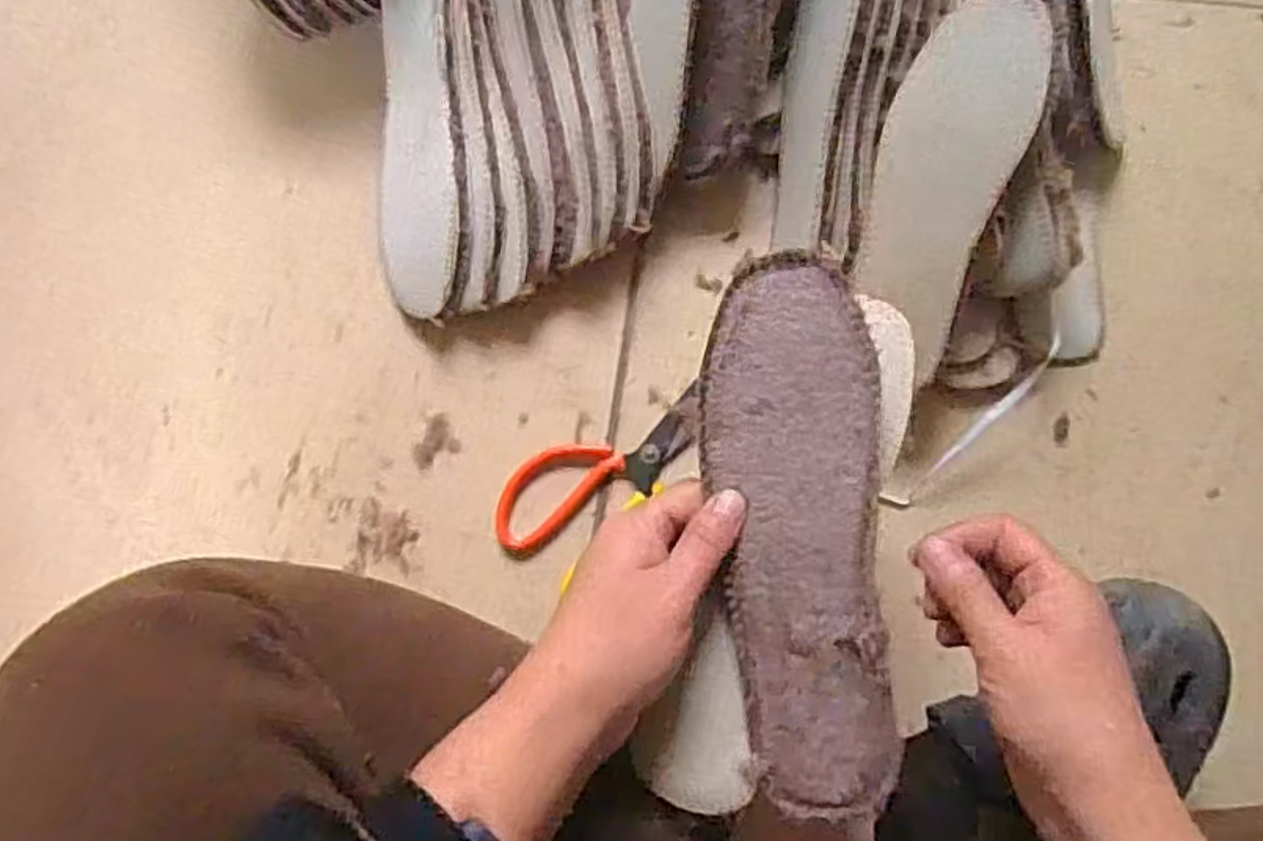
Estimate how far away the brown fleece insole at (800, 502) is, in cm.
39.0
